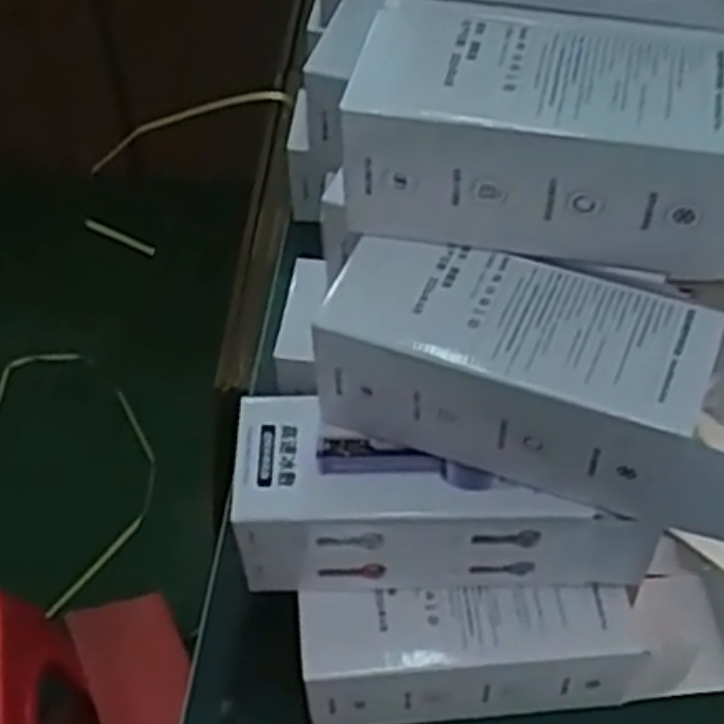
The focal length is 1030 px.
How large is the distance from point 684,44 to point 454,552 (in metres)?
0.241

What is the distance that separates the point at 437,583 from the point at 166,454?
1234 millimetres

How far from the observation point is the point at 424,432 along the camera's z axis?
1.543 feet

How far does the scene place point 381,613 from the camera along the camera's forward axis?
50.7cm

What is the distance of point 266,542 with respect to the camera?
1.556ft

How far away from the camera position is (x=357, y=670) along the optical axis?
1.596 ft

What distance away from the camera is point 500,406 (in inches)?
17.02

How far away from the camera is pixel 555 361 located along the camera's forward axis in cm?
42.5

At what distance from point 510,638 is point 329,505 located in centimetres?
11.7

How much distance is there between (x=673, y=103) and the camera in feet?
1.374

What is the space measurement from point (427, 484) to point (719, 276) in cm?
15.5

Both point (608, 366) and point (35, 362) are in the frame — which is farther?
point (35, 362)

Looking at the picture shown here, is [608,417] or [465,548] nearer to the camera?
[608,417]

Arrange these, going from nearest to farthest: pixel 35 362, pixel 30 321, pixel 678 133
pixel 678 133 → pixel 35 362 → pixel 30 321

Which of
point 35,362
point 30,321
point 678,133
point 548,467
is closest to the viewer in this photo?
point 678,133

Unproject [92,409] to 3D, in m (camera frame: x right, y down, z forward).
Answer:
(-0.449, 0.079, 1.701)

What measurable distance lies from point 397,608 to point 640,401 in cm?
17.7

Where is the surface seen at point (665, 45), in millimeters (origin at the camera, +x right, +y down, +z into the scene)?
(126, -131, 439)

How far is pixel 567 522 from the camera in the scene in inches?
18.09

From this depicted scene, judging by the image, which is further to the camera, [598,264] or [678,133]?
[598,264]

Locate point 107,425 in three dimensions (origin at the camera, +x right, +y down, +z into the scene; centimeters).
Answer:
(-42.5, 10.7, 170.7)

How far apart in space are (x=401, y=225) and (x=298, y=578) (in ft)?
0.587

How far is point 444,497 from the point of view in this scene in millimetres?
465
